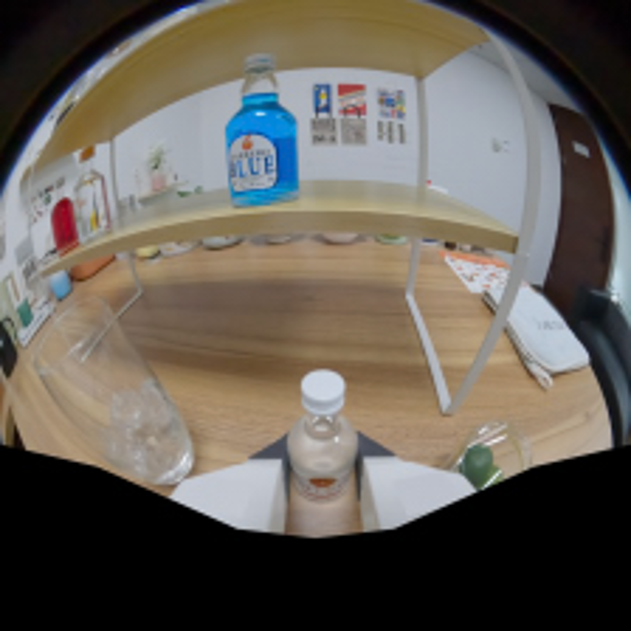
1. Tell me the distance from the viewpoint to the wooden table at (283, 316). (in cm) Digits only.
30.9
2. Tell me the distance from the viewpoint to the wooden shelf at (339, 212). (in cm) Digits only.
9.9
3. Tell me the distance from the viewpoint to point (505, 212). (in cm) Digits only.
153.9
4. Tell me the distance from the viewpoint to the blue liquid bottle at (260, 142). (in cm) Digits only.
9.4
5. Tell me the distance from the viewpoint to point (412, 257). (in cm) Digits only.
30.0
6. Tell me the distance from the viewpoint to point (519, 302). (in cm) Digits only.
28.9
